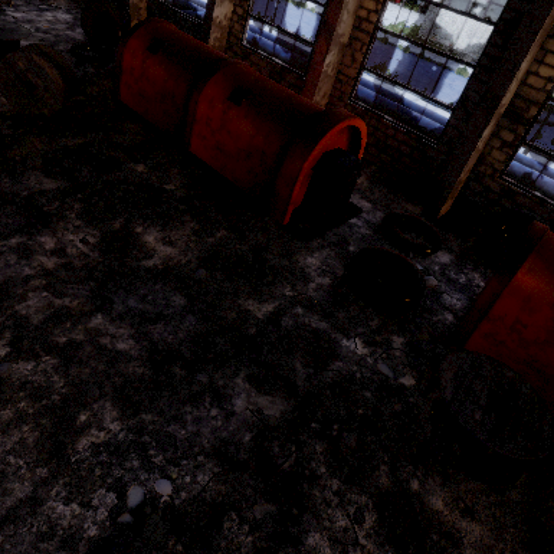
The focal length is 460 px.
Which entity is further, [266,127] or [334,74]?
[334,74]

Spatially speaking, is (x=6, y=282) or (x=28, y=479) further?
(x=6, y=282)

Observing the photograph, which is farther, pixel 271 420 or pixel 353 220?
pixel 353 220

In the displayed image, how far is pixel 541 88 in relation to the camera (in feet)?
31.6

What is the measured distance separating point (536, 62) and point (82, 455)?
10920mm

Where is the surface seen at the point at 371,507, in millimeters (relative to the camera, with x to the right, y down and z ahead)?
(1113, 2645, 5980)

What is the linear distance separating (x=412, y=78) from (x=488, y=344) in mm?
20144

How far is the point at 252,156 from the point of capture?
9.50 m

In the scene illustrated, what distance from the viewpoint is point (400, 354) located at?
7.83m

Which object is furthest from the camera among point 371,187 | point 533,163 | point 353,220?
point 533,163

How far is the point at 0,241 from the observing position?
723 centimetres

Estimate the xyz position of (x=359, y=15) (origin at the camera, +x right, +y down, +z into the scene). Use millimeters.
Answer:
(2191, -6981, 11372)

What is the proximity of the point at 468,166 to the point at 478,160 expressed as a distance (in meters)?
0.52

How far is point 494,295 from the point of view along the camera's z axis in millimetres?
7358

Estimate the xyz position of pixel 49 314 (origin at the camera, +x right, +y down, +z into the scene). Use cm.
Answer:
(-320, 48, 652)

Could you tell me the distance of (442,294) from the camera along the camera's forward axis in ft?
30.9

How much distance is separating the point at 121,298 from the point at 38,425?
2.24 metres

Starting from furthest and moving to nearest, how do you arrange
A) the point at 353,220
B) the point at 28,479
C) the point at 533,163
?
the point at 533,163 > the point at 353,220 > the point at 28,479

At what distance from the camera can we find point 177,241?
8491mm

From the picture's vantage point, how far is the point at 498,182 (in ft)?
36.1

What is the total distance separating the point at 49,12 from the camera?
16.2 m

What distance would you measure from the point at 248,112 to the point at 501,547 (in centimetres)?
804

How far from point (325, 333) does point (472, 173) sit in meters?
6.46
